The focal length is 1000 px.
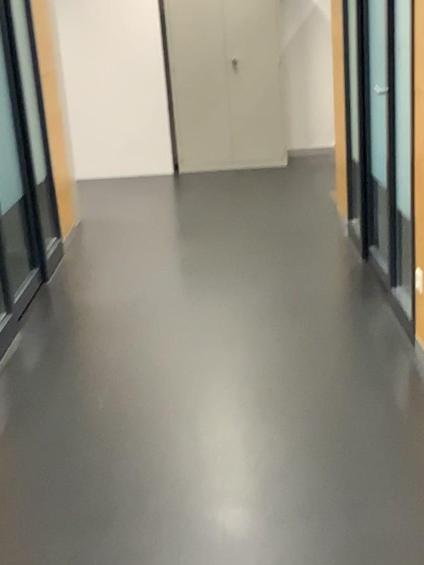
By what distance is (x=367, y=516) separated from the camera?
286 centimetres

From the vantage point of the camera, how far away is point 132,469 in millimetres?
3290

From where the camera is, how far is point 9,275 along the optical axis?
16.0 ft

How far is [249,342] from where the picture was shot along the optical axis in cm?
446

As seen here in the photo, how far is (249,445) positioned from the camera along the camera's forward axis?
340cm

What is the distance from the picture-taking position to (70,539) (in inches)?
113

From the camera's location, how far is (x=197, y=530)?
2.86 m

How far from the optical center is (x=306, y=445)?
3.37m
